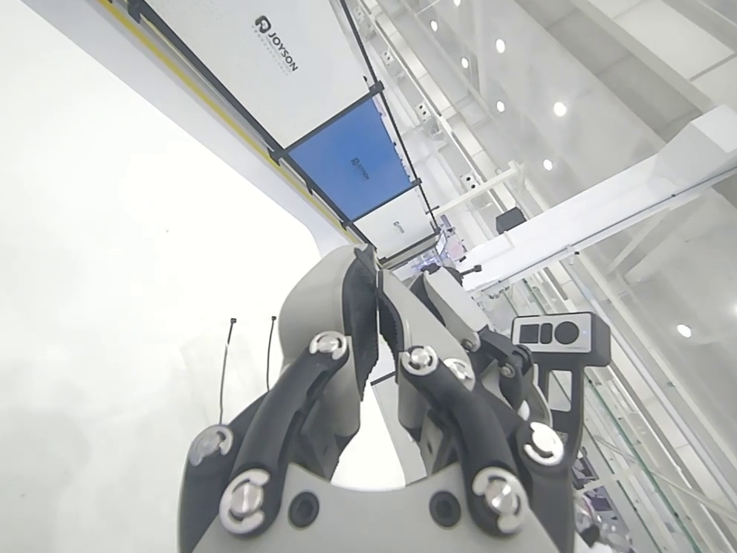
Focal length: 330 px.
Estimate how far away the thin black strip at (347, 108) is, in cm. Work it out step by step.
Physical size ~ 92.9 cm
Opposite edges: (289, 151), (382, 84)
Size in the image = sqrt((382 - 289)**2 + (151 - 84)**2) = 115 px
Depth = focal length * physical size / size in the image = 330 * 92.9 / 115 = 266.6 cm
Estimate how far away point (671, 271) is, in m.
3.581
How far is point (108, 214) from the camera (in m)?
0.297
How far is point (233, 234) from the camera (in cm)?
47.8
